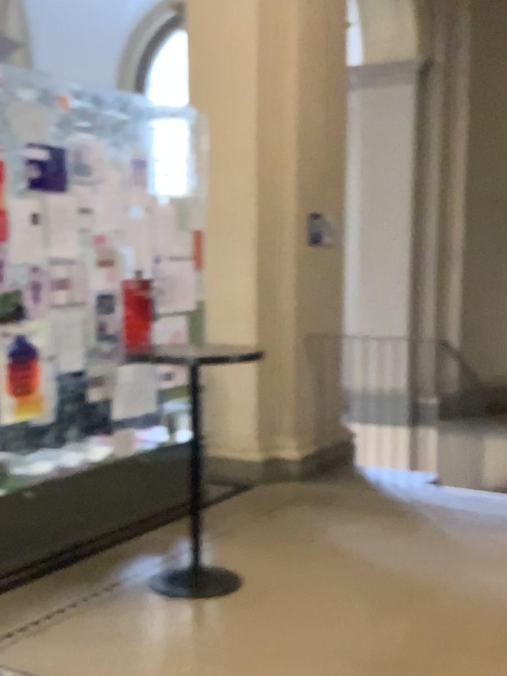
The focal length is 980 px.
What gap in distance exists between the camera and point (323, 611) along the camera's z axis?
13.8ft

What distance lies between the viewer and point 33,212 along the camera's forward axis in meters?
4.72

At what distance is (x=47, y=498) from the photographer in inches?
191

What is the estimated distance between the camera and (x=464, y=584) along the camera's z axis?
451 centimetres

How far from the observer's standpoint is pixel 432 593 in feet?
14.4

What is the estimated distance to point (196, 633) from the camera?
3932mm

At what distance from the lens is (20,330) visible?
185 inches

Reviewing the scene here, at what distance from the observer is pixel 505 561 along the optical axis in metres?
4.82
